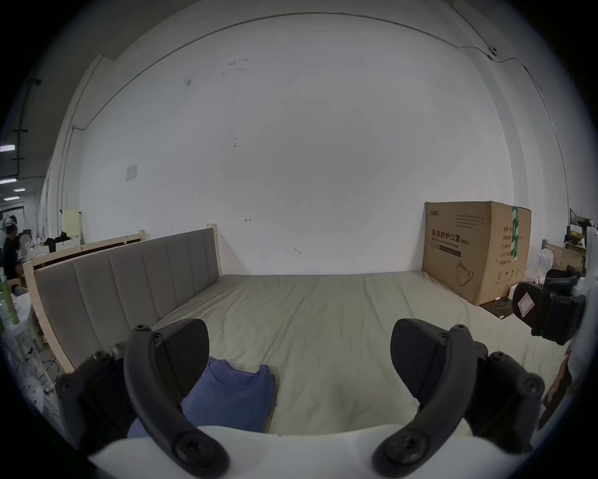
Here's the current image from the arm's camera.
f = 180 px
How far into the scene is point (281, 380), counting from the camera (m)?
About 0.374 m from the camera.
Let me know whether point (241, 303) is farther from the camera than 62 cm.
Yes
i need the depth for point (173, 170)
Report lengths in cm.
It's about 118.9 cm away.
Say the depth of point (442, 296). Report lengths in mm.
Looks like 696 mm.
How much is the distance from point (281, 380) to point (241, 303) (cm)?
Roughly 50.6 cm.
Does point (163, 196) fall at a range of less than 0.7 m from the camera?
No
